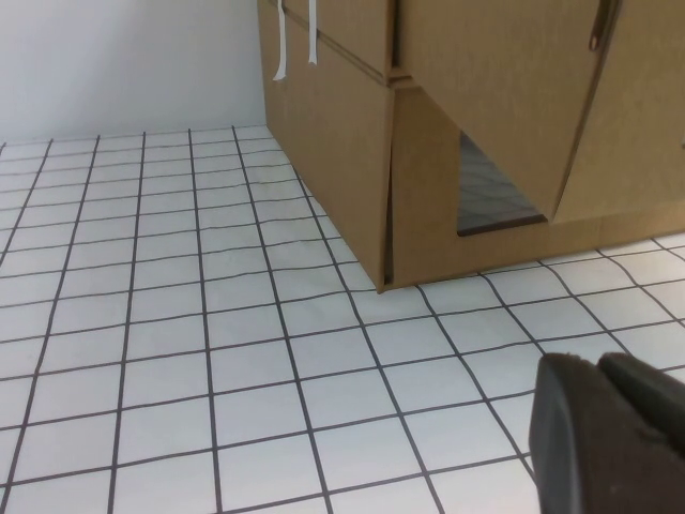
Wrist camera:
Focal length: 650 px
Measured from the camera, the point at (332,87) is 44.9 centimeters away.
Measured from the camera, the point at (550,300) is 42.7 centimeters away.
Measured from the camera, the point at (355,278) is 45.5 centimeters away.
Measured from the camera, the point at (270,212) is 55.0 centimeters away.
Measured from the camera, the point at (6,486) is 31.0 centimeters away.
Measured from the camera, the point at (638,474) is 7.8 centimeters away.
